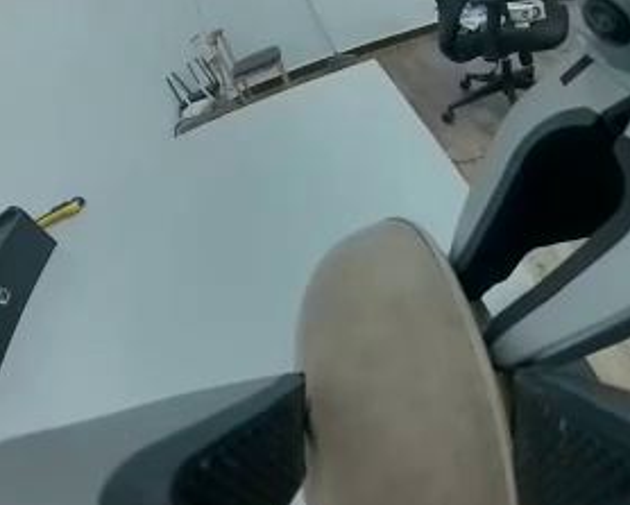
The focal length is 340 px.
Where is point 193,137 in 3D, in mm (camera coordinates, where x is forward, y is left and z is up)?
(511, 190, 170)

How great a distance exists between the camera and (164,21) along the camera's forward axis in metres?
1.927

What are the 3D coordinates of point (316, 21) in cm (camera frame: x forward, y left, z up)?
(238.2, 7.7, 181.5)

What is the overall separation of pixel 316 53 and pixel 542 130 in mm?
2934

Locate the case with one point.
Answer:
(404, 429)

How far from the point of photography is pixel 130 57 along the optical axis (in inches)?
63.20

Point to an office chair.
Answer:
(474, 7)

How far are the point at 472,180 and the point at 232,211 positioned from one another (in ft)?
3.896

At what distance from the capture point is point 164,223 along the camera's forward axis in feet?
1.228

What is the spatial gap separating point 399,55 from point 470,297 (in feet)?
8.907

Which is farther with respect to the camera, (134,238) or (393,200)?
(134,238)

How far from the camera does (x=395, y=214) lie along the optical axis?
245mm

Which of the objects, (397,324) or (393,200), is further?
(393,200)

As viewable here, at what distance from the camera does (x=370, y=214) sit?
0.839 feet

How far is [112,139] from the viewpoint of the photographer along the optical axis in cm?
139.0

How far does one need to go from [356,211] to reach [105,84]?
5.439 ft

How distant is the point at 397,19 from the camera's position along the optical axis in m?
2.367

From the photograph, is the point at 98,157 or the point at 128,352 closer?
the point at 128,352

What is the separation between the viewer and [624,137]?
67mm
